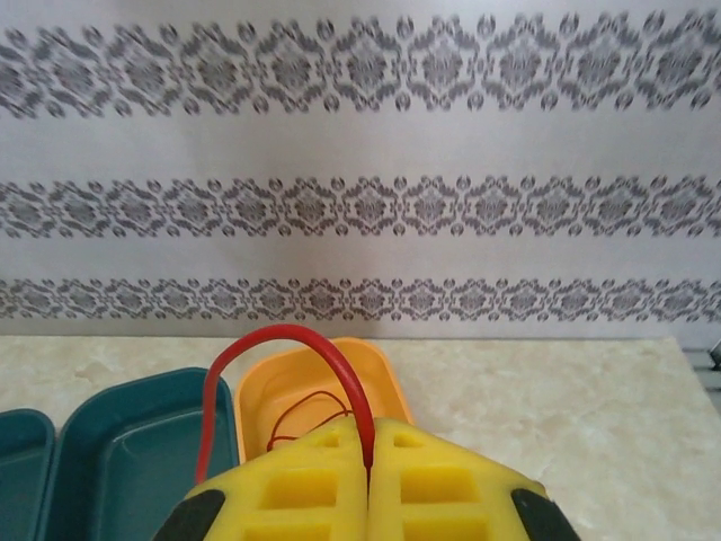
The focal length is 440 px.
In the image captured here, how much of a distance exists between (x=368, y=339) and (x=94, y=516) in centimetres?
34.4

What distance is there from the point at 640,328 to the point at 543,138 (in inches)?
12.39

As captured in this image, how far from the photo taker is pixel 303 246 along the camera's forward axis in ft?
1.561

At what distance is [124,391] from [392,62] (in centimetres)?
41.4

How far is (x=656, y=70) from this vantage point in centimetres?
33.6

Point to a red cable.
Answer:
(287, 330)

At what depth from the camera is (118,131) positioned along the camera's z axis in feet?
1.278

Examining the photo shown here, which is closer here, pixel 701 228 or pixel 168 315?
pixel 701 228

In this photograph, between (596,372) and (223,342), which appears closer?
(596,372)

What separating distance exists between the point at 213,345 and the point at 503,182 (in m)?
0.406

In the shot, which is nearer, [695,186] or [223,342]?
[695,186]

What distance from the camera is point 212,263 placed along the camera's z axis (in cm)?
49.7

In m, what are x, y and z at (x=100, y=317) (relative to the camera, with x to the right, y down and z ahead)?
(-0.336, 0.054, 0.568)

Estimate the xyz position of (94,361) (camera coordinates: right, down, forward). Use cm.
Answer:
(-34.3, 11.0, 56.4)

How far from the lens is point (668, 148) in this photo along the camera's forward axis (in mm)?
381

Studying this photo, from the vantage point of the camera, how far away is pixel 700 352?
0.564 meters

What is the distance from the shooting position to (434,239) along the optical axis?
0.463m

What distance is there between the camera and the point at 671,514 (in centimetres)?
41.6
